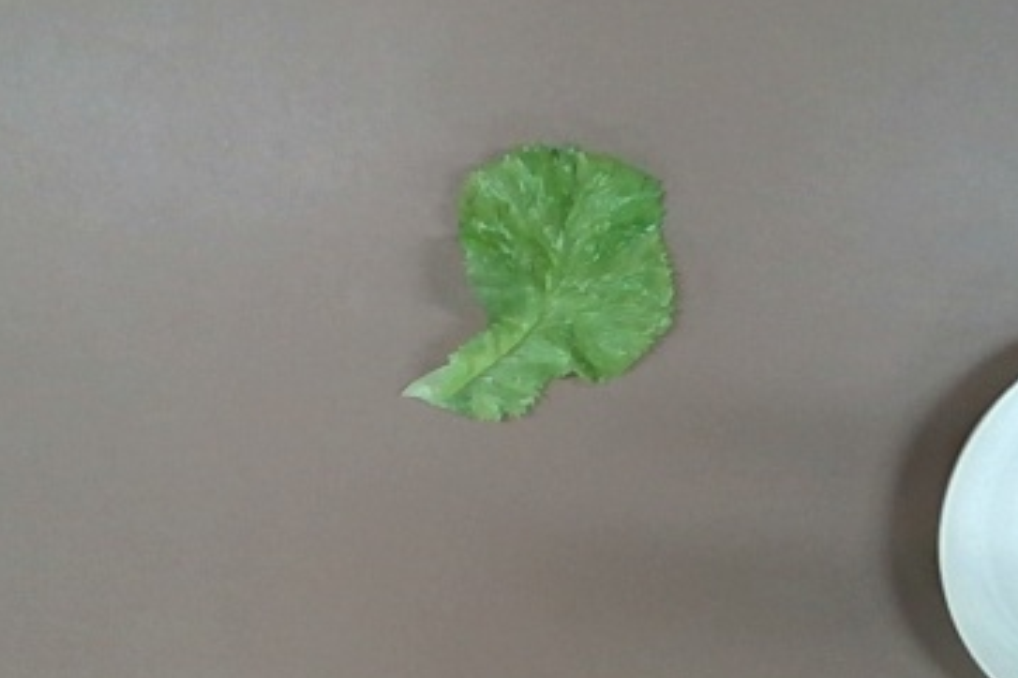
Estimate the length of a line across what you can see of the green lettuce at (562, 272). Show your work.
Actual span ≈ 14.3 cm
Endpoints: (522, 414), (595, 157)
Span in the image = √((595 - 522)² + (414 - 157)²) = 267 px
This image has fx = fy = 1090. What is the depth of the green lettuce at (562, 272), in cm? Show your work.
Distance = focal length · actual span / span in the image = 1090 · 14.3 / 267 = 58.4 cm
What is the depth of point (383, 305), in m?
0.60
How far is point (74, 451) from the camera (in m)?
0.61
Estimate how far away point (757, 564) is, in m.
0.60
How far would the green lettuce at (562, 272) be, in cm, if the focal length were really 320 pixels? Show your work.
Distance = focal length · actual span / span in the image = 320 · 14.3 / 267 = 17.1 cm
